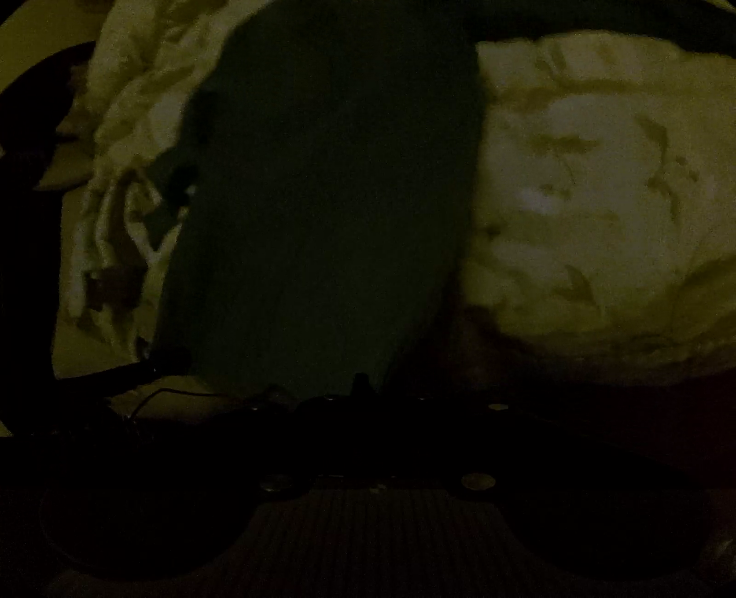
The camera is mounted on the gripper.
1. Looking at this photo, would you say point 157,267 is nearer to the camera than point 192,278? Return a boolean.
false
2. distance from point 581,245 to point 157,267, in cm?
around 51.7 centimeters
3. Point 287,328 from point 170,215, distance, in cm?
around 29.0 centimeters
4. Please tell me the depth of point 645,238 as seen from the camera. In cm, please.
around 17.7 centimeters
